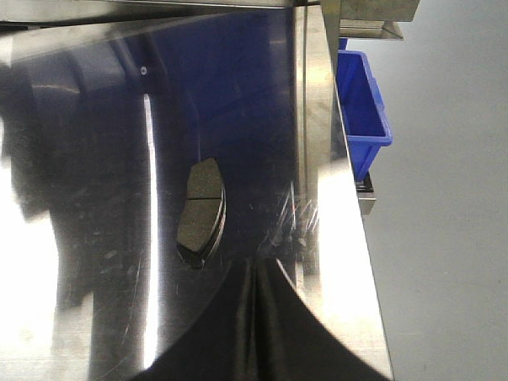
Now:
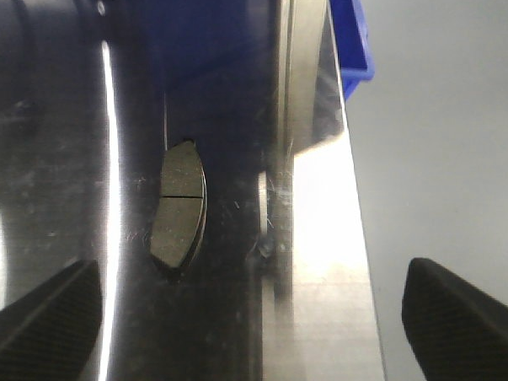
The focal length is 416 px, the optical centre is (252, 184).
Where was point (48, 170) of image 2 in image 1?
[97, 186]
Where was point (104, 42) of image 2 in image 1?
[145, 94]
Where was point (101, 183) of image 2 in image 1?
[139, 194]
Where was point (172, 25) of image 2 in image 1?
[200, 80]
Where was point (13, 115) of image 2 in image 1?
[72, 148]
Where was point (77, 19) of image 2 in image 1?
[126, 80]
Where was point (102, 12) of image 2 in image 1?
[144, 73]
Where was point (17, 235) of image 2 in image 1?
[69, 234]
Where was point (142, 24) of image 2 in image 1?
[177, 80]
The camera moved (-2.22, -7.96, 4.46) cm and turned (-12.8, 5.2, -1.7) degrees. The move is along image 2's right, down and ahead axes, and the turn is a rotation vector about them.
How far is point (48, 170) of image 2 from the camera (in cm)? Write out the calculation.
In image 1: (97, 186)
Lens distortion: small
Corrected for the turn = (97, 186) rotated by (12.8, -5.2, 1.7) degrees = (49, 84)
Shift in y = 84 - 170 = -86 px
Pixels from centre = 84 - 184 = -100 px
Depth = (focal length * move down - pixels from centre * move ahead) / shift = (416 * (-7.96) - (-100) * 4.46) / (-86) = (-3311.36 - (-446)) / (-86) = -2865.36 / (-86) = 33.3 cm
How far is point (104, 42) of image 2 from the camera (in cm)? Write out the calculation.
In image 1: (145, 94)
Lens distortion: small
Corrected for the turn = (145, 94) rotated by (12.8, -5.2, 1.7) degrees = (98, -19)
Shift in y = -19 - 42 = -61 px
Pixels from centre = -19 - 184 = -203 px
Depth = (focal length * move down - pixels from centre * move ahead) / shift = (416 * (-7.96) - (-203) * 4.46) / (-61) = (-3311.36 - (-905.38)) / (-61) = -2405.98 / (-61) = 39.4 cm
